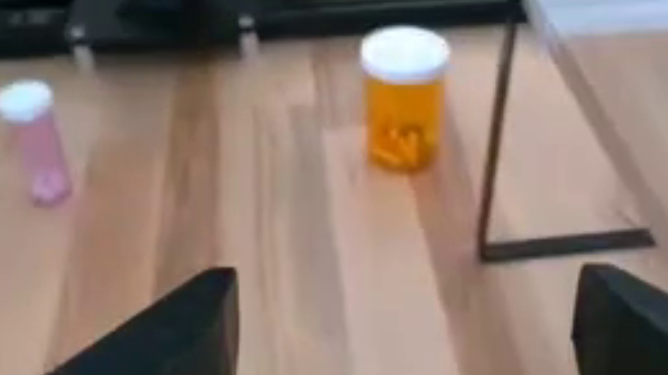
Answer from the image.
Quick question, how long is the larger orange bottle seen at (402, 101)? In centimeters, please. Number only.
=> 7.7
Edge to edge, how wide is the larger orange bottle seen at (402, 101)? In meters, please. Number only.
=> 0.040
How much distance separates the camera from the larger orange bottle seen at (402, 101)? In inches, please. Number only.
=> 16.8
